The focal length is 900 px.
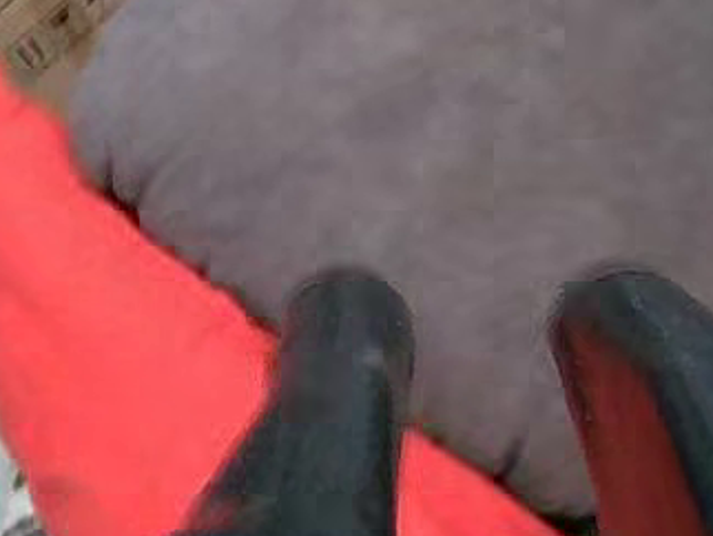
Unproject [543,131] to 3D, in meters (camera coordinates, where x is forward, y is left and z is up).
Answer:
(0.272, -0.057, 0.042)

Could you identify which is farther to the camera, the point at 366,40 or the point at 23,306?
the point at 23,306

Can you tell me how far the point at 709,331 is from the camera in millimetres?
81

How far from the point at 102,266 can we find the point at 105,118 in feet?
0.19

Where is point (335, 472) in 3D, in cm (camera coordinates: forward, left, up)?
(6.4, 0.2, -1.5)

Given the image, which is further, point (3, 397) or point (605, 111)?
point (3, 397)

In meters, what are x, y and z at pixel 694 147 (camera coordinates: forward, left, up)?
(0.281, -0.106, 0.038)

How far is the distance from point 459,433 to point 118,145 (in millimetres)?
159

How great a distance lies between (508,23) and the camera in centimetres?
28.1

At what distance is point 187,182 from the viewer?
0.30m

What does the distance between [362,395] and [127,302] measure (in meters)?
0.24

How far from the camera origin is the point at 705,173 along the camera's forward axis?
282 mm

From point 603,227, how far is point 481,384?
2.36 inches

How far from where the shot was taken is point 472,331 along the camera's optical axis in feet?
0.88

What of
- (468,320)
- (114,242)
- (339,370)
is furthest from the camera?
(114,242)

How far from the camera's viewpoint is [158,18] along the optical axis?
0.33 meters

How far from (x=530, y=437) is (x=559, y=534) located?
3.1 centimetres

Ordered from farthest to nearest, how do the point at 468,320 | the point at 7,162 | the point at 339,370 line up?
1. the point at 7,162
2. the point at 468,320
3. the point at 339,370

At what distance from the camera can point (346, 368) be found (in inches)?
3.00

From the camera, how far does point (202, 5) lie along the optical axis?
1.038ft

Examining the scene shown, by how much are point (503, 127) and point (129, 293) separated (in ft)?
0.44

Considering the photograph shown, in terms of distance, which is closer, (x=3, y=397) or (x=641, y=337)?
(x=641, y=337)

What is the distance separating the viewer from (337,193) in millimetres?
278
